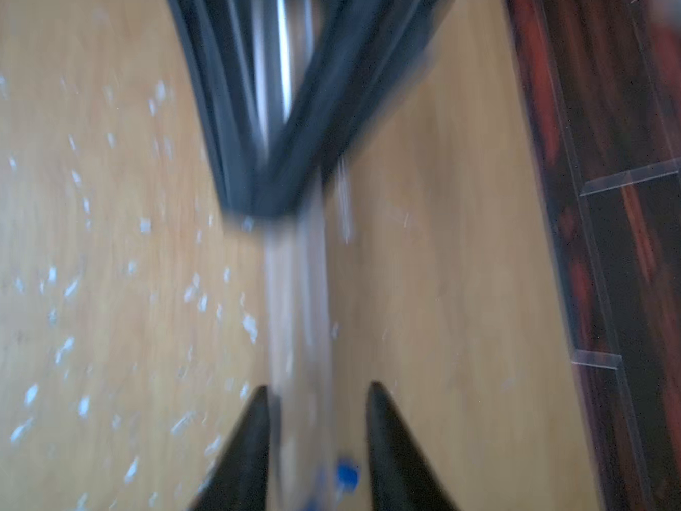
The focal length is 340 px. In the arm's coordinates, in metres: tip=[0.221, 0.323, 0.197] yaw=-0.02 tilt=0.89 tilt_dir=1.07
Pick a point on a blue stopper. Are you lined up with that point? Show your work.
Blue stopper: at (347, 477)
Going straight down, the gripper lands at: (184, 348)
Gap right in the image ~ 0.141 m
Gap up in the image ~ -0.097 m
Image right, in the arm's axes = (cos(yaw), sin(yaw)) = (cos(-0.02), sin(-0.02)) = (1.000, -0.020)
Image up, in the arm's axes = (-sin(yaw), cos(yaw)) = (0.020, 1.000)
Move = gap right * image right + gap up * image up = 0.141 * (1.000, -0.020) + (-0.097) * (0.020, 1.000) = (0.139, -0.100) m
New position = tip + move = (0.221, 0.323) + (0.139, -0.100) = (0.360, 0.223) m
Length of the move = sqrt(0.139**2 + (-0.100)**2) = 0.171 m
Lined up (within 0.02 m)? 0.171 >= 0.02, so no
